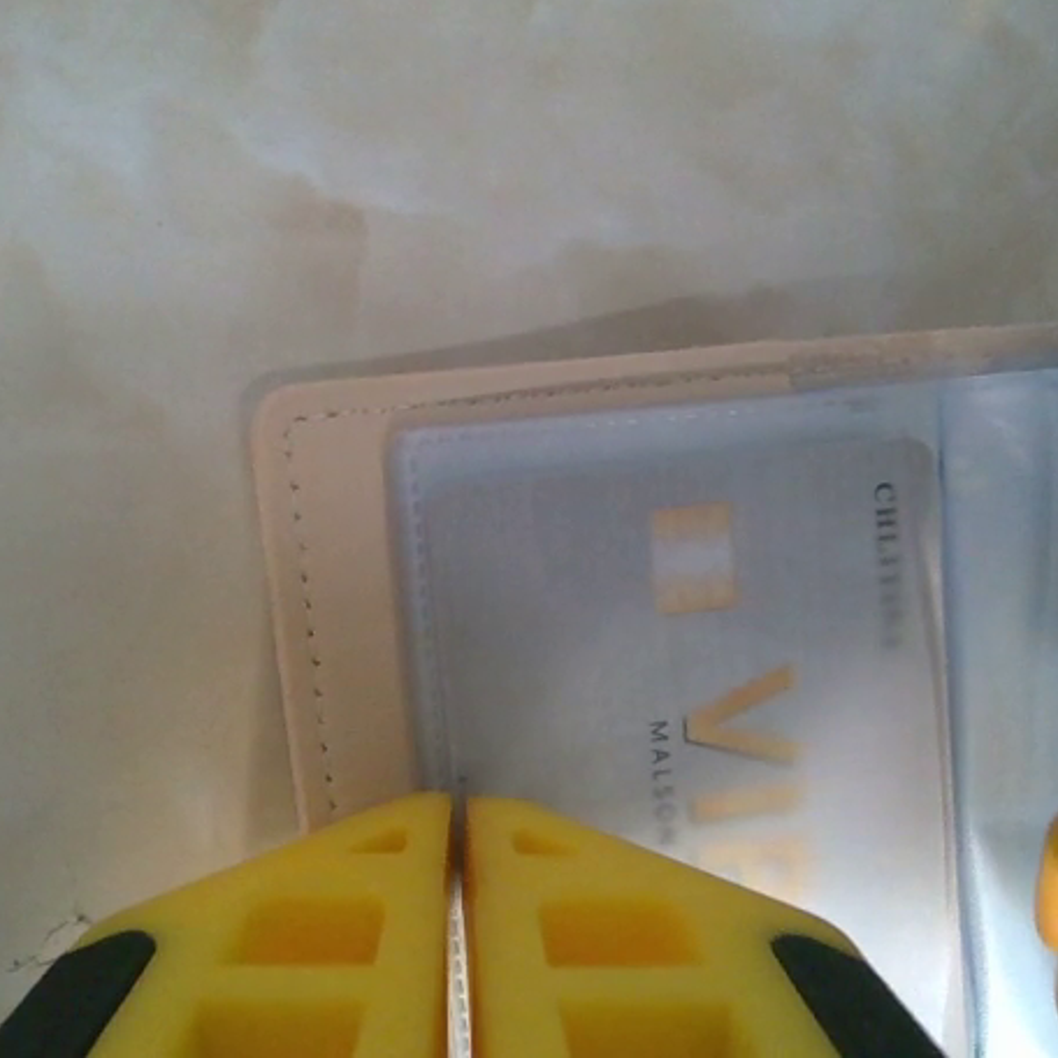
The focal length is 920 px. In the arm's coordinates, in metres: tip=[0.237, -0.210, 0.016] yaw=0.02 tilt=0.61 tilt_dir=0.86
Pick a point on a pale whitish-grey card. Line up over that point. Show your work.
Pale whitish-grey card: at (653, 641)
Spot straight below the gripper: (443, 827)
Offset right in the image ≈ 0.026 m
Offset up in the image ≈ 0.018 m
Image right, in the arm's axes = (cos(yaw), sin(yaw)) = (cos(0.02), sin(0.02)) = (1.000, 0.020)
Image up, in the arm's axes = (-sin(yaw), cos(yaw)) = (-0.020, 1.000)
Move = offset right × image right + offset up × image up = 0.026 × (1.000, 0.020) + 0.018 × (-0.020, 1.000) = (0.026, 0.019) m
New position = tip + move = (0.237, -0.210) + (0.026, 0.019) = (0.263, -0.191) m
Length of the move = √(0.026² + 0.019²) = 0.032 m
Lined up before the move (within 0.02 m)? 0.032 ≥ 0.02, so no
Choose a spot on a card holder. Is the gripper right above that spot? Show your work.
Card holder: at (337, 618)
Spot straight below the gripper: (443, 827)
Offset right in the image ≈ -0.012 m
Offset up in the image ≈ 0.022 m
Image right, in the arm's axes = (cos(yaw), sin(yaw)) = (cos(0.02), sin(0.02)) = (1.000, 0.020)
Image up, in the arm's axes = (-sin(yaw), cos(yaw)) = (-0.020, 1.000)
Move = offset right × image right + offset up × image up = -0.012 × (1.000, 0.020) + 0.022 × (-0.020, 1.000) = (-0.012, 0.022) m
New position = tip + move = (0.237, -0.210) + (-0.012, 0.022) = (0.225, -0.188) m
Length of the move = √((-0.012)² + 0.022²) = 0.025 m
Lined up (within 0.02 m)? 0.025 ≥ 0.02, so no
